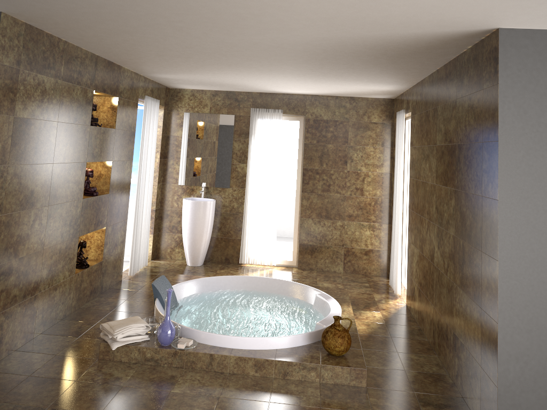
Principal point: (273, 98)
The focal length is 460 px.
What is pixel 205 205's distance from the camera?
635 centimetres

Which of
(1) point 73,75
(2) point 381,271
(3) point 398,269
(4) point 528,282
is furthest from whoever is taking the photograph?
(2) point 381,271

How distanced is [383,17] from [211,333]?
2703 mm

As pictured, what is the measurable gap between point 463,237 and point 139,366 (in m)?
2.58

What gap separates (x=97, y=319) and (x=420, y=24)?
12.6ft

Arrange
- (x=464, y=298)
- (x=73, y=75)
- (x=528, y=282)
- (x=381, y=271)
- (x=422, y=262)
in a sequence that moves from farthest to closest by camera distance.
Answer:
(x=381, y=271) > (x=422, y=262) > (x=73, y=75) > (x=464, y=298) > (x=528, y=282)

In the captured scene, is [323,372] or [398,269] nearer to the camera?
[323,372]

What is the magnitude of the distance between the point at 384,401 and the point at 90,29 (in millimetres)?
3413

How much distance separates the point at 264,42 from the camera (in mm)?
3683

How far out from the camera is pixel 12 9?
3.15 meters

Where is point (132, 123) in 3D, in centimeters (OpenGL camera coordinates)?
(-172, -30, -563)

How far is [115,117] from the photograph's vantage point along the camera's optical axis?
517cm

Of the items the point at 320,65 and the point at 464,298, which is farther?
the point at 320,65

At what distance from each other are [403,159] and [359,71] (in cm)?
163

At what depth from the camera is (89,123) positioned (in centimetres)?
455

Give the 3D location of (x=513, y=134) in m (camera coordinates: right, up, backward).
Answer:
(1.47, -0.22, -2.83)

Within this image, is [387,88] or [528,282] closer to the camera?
[528,282]

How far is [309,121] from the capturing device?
6764 mm

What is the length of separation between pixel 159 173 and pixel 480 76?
4835 millimetres

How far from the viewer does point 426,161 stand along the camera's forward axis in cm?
461

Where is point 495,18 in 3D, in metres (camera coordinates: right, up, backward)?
(1.32, 0.47, -2.74)

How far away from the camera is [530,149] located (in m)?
2.81

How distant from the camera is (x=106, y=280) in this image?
511 cm
